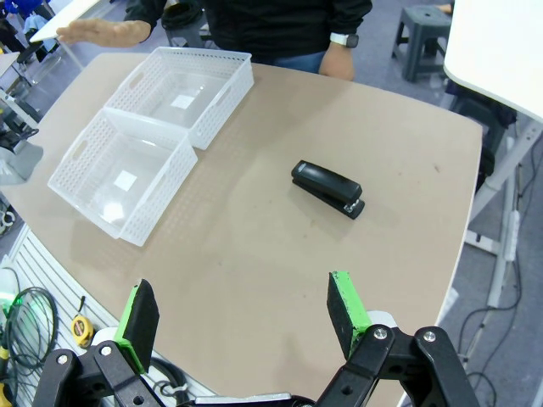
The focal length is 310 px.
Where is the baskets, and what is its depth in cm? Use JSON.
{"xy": [165, 203], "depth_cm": 52.1}
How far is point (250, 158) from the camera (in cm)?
53.4
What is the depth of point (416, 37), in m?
1.391
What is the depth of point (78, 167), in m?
0.586
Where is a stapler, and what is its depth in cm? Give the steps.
Pixel: (328, 189)
Edge pixels: (295, 165), (363, 206)
Size in the image = √((363 - 295)² + (206 - 165)²) = 79 px
Physical size ≈ 11.8 cm
Depth = focal length · physical size / size in the image = 310 · 11.8 / 79 = 46.3 cm
